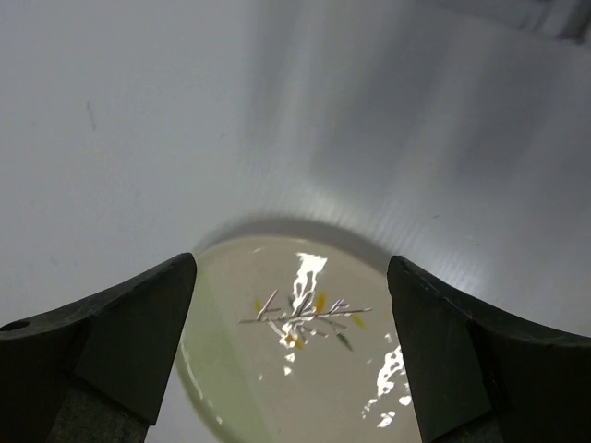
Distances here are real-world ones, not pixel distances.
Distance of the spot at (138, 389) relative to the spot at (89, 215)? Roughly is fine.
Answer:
0.23 metres
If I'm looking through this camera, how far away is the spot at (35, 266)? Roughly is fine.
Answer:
0.34 metres
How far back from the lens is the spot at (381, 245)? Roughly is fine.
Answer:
0.20 metres
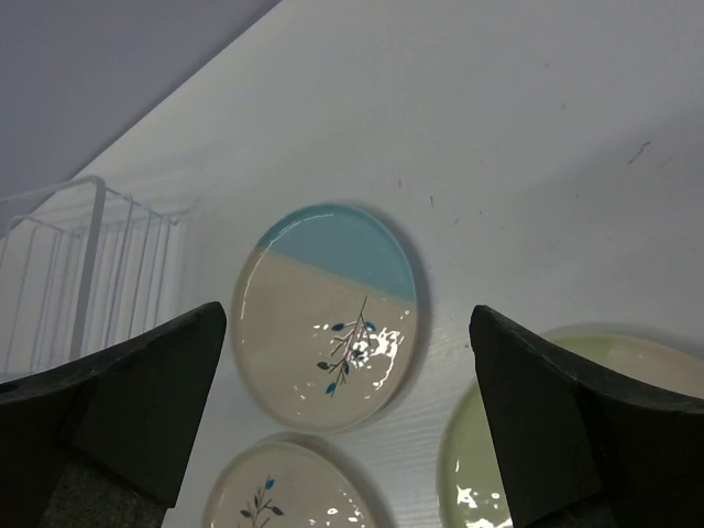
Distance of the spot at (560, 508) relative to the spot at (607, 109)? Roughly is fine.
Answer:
0.31 metres
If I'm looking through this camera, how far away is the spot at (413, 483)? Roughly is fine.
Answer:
0.33 metres
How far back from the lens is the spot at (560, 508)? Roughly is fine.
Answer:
0.08 metres
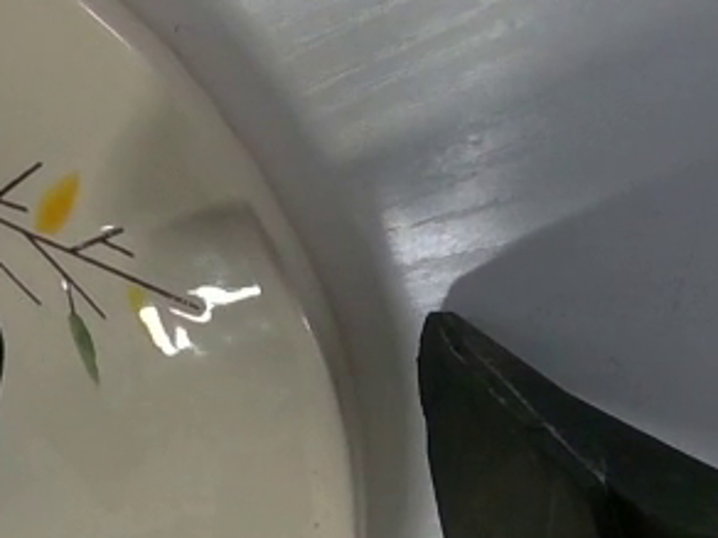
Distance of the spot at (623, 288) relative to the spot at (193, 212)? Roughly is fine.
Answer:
0.07 metres
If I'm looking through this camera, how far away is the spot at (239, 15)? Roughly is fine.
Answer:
0.14 metres
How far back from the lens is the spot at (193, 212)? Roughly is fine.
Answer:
0.16 metres
